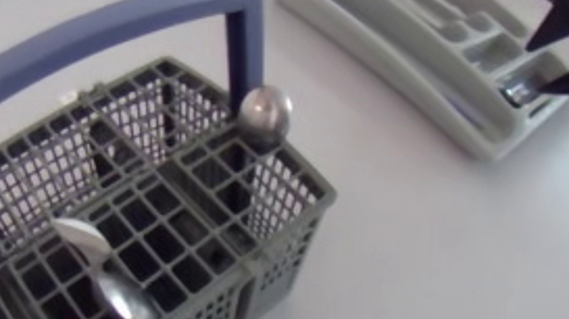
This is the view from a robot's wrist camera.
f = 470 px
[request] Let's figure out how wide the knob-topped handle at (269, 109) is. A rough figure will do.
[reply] 28 mm.
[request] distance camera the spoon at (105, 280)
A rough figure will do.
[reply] 184 mm.
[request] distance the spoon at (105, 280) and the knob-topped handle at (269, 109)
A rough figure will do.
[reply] 121 mm.
